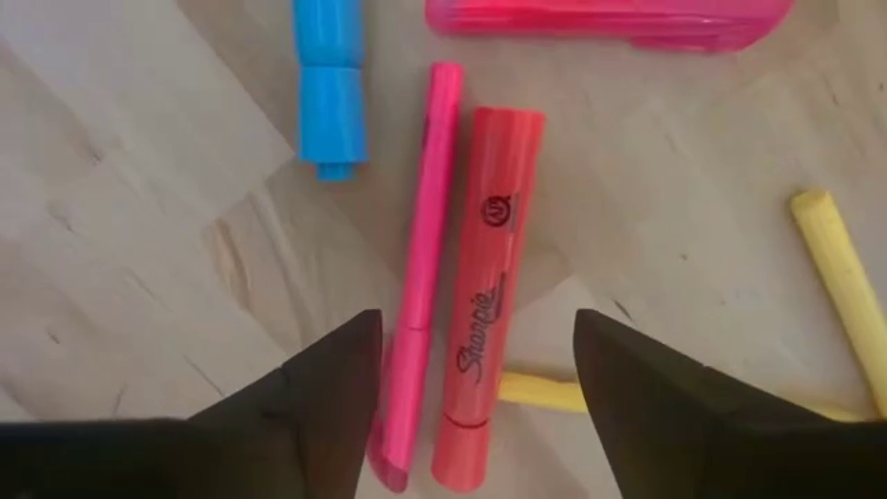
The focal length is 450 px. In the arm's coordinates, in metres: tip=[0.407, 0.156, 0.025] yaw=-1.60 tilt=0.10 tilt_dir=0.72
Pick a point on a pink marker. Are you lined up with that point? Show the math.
Pink marker: pixel (398, 413)
Going straight down, the gripper lands at: (481, 303)
Gap right in the image ≈ -0.025 m
Gap up in the image ≈ -0.040 m
Image right, in the arm's axes = (cos(yaw), sin(yaw)) = (cos(-1.60), sin(-1.60)) = (-0.029, -1.000)
Image up, in the arm's axes = (-sin(yaw), cos(yaw)) = (1.000, -0.029)
Move = gap right * image right + gap up * image up = -0.025 * (-0.029, -1.000) + (-0.040) * (1.000, -0.029) = (-0.039, 0.026) m
Goal = tip + move = (0.407, 0.156) + (-0.039, 0.026) = (0.368, 0.182) m
Distance to move = sqrt((-0.039)^2 + 0.026^2) = 0.047 m
Lined up (within 0.02 m)? 0.047 >= 0.02, so no
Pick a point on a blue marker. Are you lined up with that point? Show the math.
Blue marker: pixel (327, 21)
Going straight down, the gripper lands at: (481, 303)
Gap right in the image ≈ -0.038 m
Gap up in the image ≈ 0.070 m
Image right, in the arm's axes = (cos(yaw), sin(yaw)) = (cos(-1.60), sin(-1.60)) = (-0.029, -1.000)
Image up, in the arm's axes = (-sin(yaw), cos(yaw)) = (1.000, -0.029)
Move = gap right * image right + gap up * image up = -0.038 * (-0.029, -1.000) + 0.070 * (1.000, -0.029) = (0.071, 0.036) m
Goal = tip + move = (0.407, 0.156) + (0.071, 0.036) = (0.478, 0.192) m
Distance to move = sqrt(0.071^2 + 0.036^2) = 0.080 m
Lined up (within 0.02 m)? 0.080 >= 0.02, so no
